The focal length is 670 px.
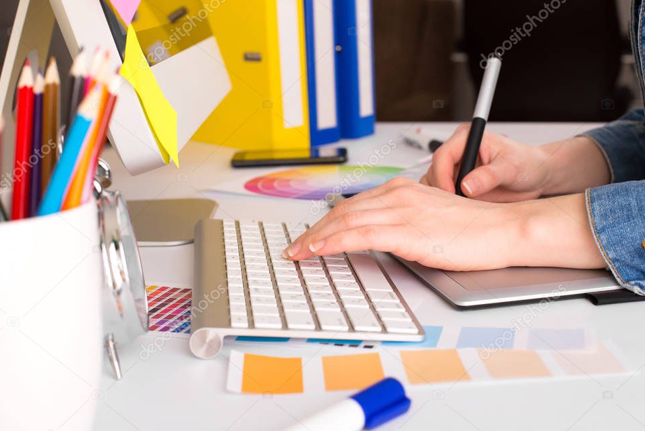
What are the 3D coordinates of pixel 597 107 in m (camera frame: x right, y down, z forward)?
(1.07, -0.42, 2.63)

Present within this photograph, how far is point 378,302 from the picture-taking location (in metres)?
0.57

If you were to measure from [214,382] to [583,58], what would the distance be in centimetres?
249

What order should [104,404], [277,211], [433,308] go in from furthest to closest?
[277,211] > [433,308] > [104,404]

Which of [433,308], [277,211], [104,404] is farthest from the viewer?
[277,211]

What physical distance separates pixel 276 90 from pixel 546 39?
1740 mm

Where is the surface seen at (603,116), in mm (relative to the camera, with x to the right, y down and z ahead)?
(1112, -391, 2671)

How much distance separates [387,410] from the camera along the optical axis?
1.38ft

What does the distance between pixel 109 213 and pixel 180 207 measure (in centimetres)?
45

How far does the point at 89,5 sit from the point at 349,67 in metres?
0.74

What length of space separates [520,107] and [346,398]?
2472mm

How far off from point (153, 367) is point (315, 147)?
2.69 feet

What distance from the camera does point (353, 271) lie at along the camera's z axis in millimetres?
642

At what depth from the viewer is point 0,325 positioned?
0.33 m

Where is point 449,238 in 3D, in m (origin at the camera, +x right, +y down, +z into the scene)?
(0.12, 0.02, 0.63)

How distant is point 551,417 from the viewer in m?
0.42

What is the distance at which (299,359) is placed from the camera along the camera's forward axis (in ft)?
1.64

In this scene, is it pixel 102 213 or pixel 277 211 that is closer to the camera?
pixel 102 213

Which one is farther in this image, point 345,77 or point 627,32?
point 627,32

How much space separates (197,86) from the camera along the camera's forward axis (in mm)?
888

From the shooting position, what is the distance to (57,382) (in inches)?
13.9

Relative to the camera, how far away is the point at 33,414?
35 cm

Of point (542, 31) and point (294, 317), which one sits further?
point (542, 31)
